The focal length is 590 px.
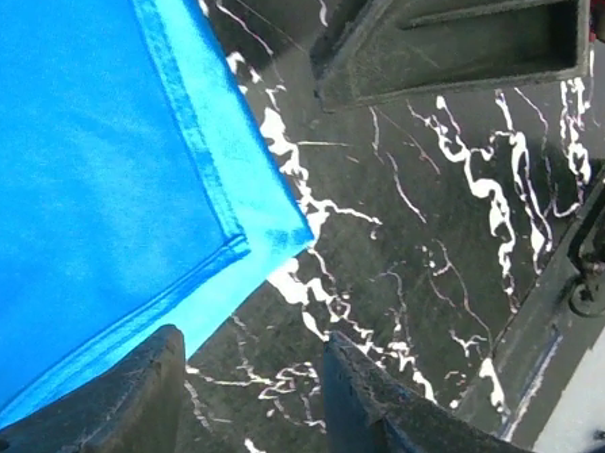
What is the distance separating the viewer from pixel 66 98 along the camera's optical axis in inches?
7.78

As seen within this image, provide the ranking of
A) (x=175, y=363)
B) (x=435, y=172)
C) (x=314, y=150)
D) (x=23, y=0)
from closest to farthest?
(x=175, y=363) → (x=23, y=0) → (x=314, y=150) → (x=435, y=172)

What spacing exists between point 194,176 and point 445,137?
172 millimetres

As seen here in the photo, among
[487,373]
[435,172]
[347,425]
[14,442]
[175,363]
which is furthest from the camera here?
[487,373]

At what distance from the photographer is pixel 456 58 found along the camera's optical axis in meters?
0.19

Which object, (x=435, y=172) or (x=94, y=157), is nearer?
(x=94, y=157)

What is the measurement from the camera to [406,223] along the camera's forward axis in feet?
1.10

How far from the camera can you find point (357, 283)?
313 mm

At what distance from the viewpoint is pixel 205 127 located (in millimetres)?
231

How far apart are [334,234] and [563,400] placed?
13.06 inches

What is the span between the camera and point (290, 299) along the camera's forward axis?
28.2 cm

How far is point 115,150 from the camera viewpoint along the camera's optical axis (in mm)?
212

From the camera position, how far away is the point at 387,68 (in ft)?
0.63

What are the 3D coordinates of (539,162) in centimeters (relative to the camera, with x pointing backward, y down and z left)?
(-42.4, -4.4, -16.4)

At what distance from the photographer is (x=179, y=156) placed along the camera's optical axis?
0.23 m

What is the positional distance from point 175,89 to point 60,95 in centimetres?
4.4

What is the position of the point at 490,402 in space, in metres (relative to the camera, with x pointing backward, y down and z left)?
(-0.427, 0.128, -0.136)

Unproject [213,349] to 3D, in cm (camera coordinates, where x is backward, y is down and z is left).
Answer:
(-25.6, 5.5, 4.0)

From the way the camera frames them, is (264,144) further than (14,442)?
Yes

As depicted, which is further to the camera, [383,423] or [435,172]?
[435,172]

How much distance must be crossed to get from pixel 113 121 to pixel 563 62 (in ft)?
0.49

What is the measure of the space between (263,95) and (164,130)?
53 mm

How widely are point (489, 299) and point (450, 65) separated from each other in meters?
0.25
